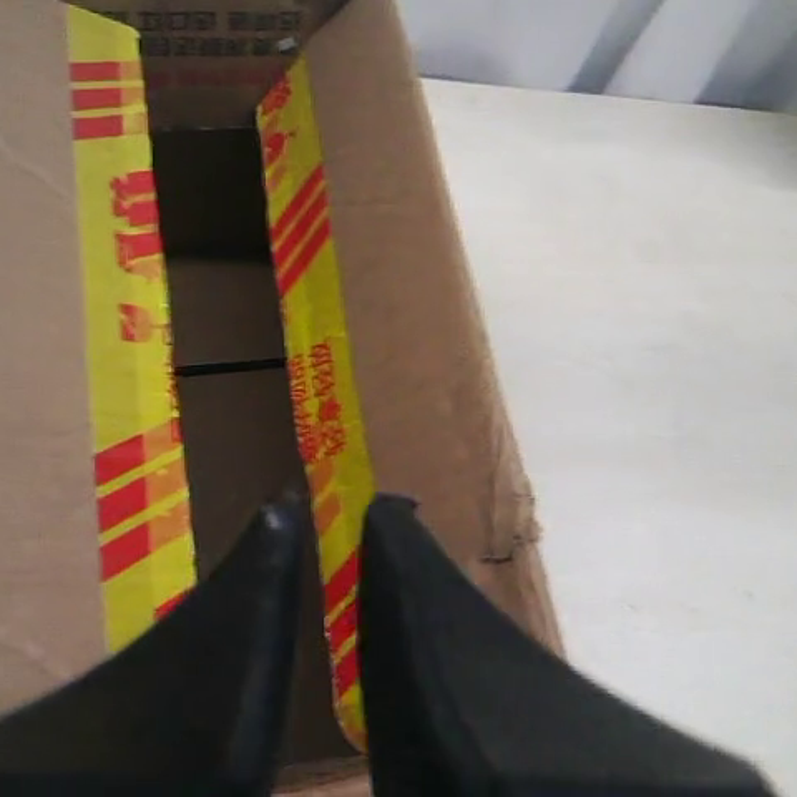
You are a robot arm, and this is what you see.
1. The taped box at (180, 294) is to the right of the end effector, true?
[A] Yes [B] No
B
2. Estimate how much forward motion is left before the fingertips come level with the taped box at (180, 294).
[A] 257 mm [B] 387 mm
B
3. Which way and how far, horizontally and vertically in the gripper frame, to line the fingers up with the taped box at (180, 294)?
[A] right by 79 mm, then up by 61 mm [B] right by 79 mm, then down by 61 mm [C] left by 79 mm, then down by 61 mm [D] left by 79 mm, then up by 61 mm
C
